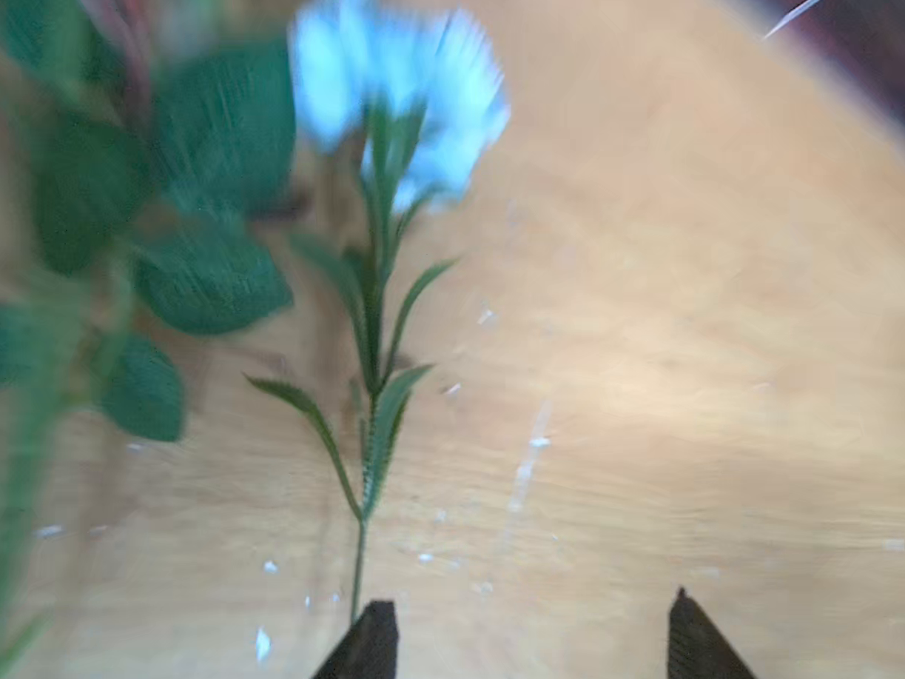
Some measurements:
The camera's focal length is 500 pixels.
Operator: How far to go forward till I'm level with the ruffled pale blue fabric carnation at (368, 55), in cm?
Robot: 11.0cm
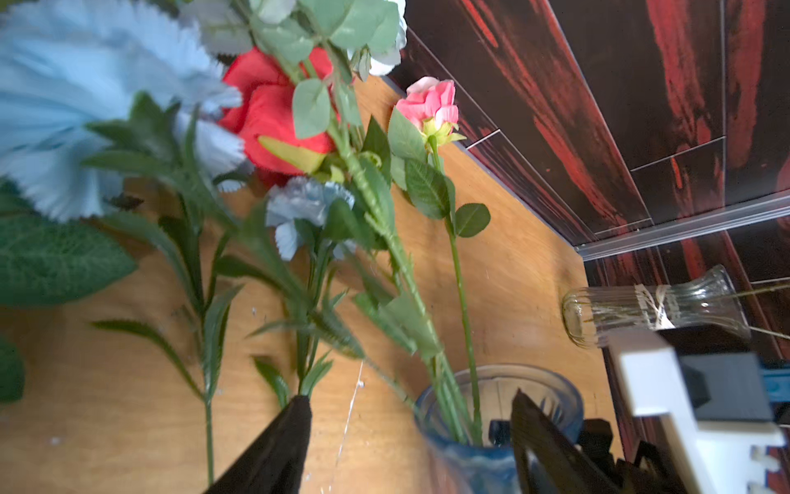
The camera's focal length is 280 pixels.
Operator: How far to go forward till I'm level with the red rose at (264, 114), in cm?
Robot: 7.8cm
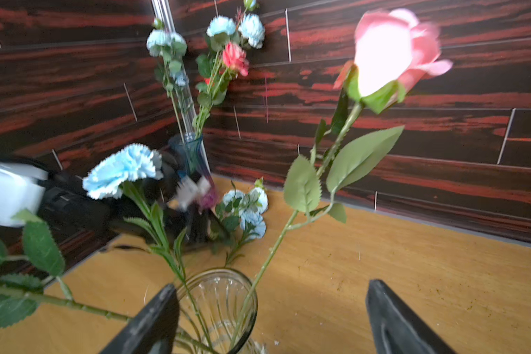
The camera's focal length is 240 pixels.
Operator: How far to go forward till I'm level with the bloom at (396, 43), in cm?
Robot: 10.8cm
